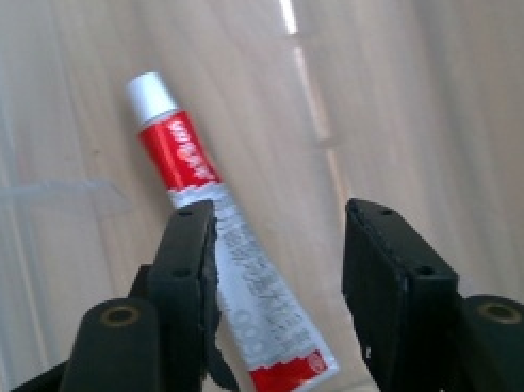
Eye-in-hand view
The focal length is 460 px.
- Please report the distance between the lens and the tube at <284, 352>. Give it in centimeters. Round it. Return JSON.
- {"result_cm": 17}
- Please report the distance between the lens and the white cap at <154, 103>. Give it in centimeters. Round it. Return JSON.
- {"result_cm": 17}
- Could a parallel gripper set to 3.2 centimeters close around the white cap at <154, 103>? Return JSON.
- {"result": true}
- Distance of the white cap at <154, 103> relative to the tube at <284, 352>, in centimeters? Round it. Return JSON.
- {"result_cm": 11}
